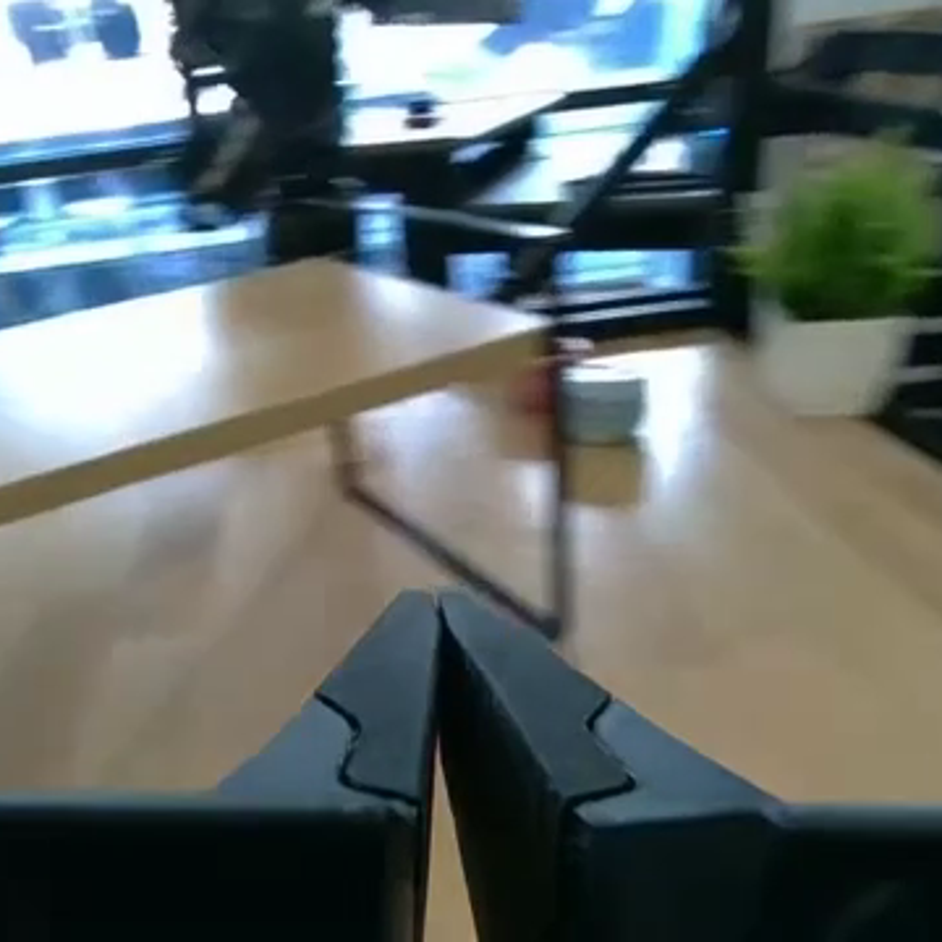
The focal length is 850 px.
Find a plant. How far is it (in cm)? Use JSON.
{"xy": [846, 257], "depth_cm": 49.9}
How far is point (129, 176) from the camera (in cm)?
323.5
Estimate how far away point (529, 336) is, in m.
0.297
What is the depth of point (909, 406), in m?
0.542
